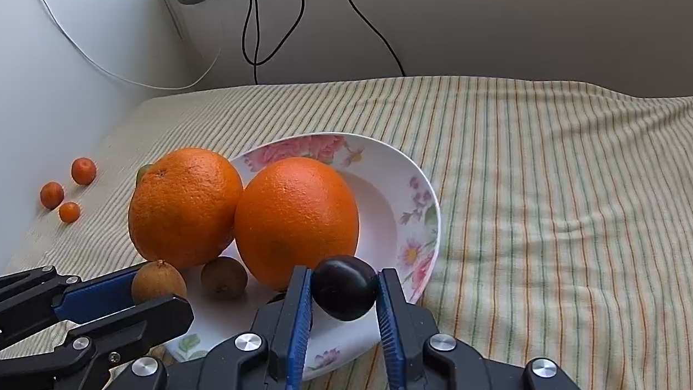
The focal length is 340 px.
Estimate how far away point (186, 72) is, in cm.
60.9
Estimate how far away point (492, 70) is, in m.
0.43
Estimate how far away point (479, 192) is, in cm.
21.3
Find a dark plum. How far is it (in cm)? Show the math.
Position in the image: (344, 288)
Edge pixels: (320, 261), (368, 310)
Span in pixels = √((368 − 320)² + (310 − 261)²) = 69 px
Actual span ≈ 2.4 cm
Depth = focal length × actual span ÷ span in pixels = 340 × 2.4 ÷ 69 = 11.8 cm
